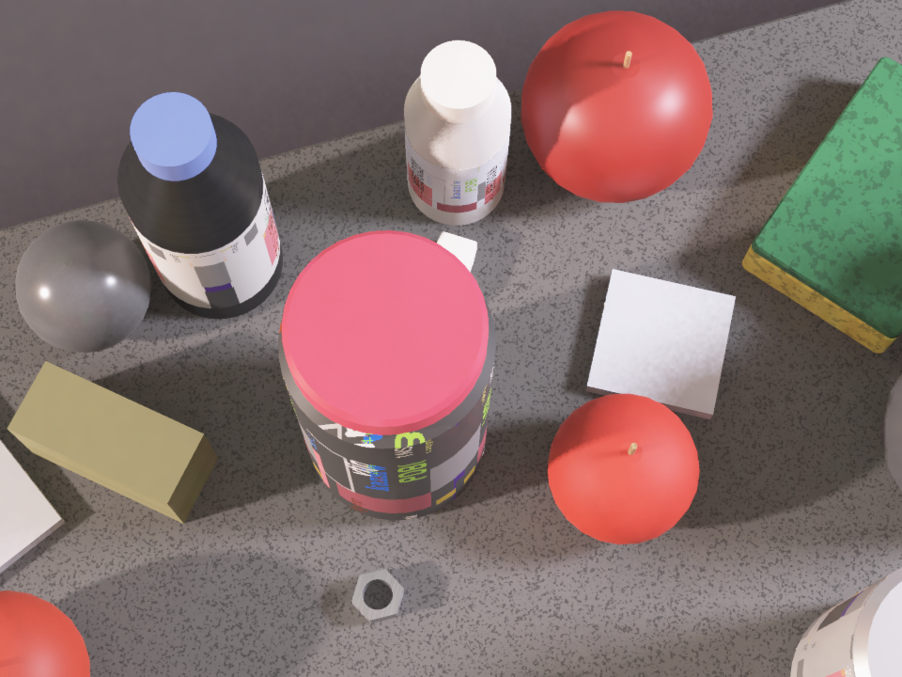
How far is the nut at (369,581) from me, looking through this camera? Roughly is fine. Answer in a sentence. I'd say 641 mm.
Kindly provide the distance between the bottle at (457,134) and the ball at (83,286). Roughly is fine. Answer in a sentence. The distance is about 166 mm.
What's the z-distance of the bottle at (457,134) from the camera? Roughly is fine. Answer in a sentence. It's roughly 624 mm from the lens.
Could you estimate how far point (175,145) is from the camera? Roughly is fine. Answer in a sentence. It's roughly 564 mm from the lens.
Depth estimate for the ball at (83,286), please. Roughly is fine. Tell me briefly. 634 mm or so.
The block at (114,442) vs point (890,608): is the first one nearer the camera? nope
Between the block at (114,442) and the nut at (369,581), what's the distance? Roughly is fine. Answer in a sentence. It's about 120 mm.
